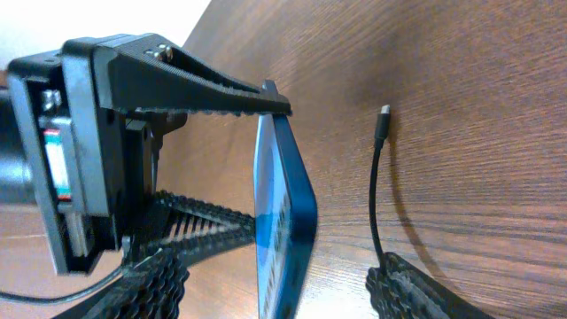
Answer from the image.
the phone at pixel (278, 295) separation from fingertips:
1cm
